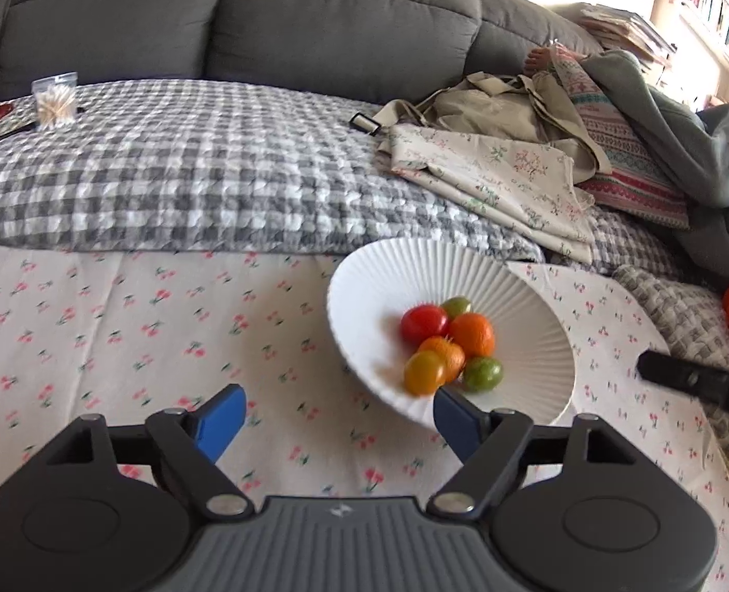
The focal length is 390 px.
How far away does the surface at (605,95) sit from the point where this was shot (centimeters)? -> The surface at (605,95) sits about 57.1 cm away.
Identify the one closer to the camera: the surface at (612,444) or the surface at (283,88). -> the surface at (612,444)
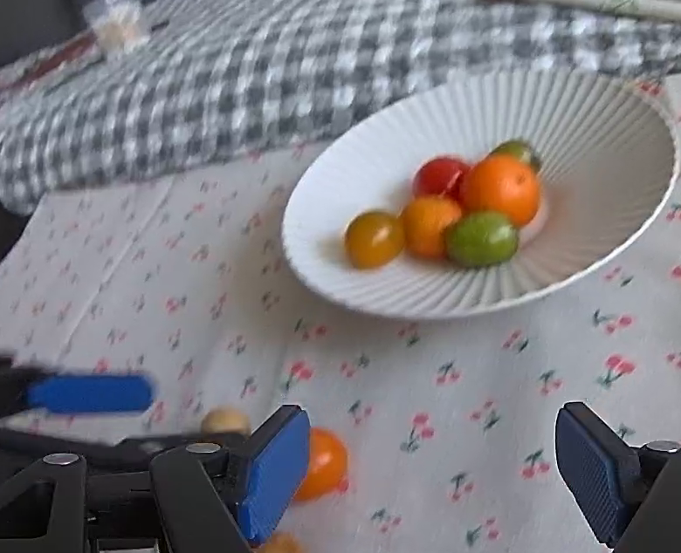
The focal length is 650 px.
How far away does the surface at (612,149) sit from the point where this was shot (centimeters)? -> The surface at (612,149) sits about 32.9 cm away.
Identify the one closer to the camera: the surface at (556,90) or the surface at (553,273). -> the surface at (553,273)
